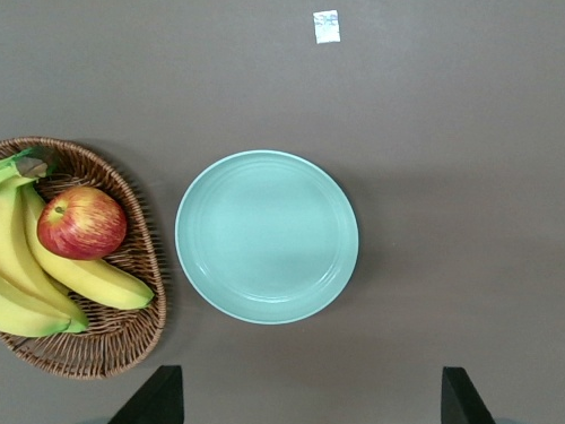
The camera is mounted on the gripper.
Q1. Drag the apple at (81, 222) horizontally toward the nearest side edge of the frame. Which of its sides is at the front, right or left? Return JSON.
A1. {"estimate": "left"}

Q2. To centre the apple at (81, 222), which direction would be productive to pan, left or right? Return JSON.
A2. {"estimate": "left"}

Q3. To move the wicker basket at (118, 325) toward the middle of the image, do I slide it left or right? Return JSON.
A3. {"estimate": "right"}

